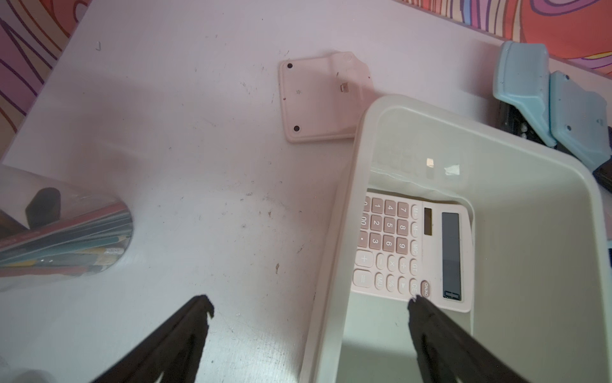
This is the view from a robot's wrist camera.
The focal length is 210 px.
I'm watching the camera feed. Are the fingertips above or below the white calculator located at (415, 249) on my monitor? below
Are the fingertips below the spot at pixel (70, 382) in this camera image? no
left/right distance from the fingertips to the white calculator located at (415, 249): 5.3 in right
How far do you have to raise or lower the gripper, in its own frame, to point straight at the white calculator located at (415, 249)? 3.7 in down
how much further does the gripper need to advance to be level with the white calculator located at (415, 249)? 5.6 in
